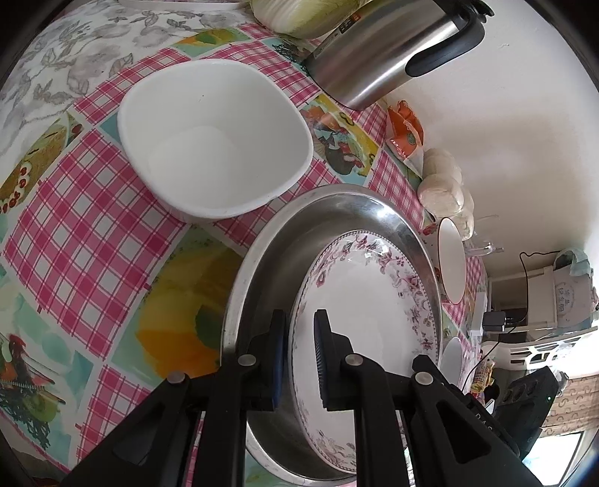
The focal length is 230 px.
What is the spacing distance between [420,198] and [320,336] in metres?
0.323

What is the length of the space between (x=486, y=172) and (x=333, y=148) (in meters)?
0.466

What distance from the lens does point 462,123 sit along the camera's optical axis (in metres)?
0.341

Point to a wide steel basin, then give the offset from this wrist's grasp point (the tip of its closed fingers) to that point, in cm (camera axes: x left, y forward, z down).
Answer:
(269, 262), offset (1.4, -1.5, -3.2)

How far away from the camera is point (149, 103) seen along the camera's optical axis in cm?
8.9

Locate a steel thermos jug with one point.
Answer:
(385, 49)

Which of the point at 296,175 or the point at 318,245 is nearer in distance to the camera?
the point at 296,175

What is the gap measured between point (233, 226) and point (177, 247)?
0.146 feet

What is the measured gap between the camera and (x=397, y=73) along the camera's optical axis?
0.683ft

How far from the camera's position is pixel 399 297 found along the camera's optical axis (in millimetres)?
204

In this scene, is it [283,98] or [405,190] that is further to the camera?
[405,190]

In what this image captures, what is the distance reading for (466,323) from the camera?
0.410 meters

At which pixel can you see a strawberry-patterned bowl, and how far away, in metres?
(450, 259), 0.278 metres

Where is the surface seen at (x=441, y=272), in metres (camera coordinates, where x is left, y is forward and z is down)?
(-0.156, 0.216, 0.016)

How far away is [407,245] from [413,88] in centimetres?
38.6

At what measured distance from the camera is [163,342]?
0.405 feet

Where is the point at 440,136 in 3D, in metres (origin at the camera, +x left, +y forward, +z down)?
(-0.325, 0.400, -0.279)

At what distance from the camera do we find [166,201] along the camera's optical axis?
84mm

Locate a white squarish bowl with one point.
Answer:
(213, 138)

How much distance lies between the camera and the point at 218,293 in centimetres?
15.1

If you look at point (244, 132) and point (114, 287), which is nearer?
point (114, 287)
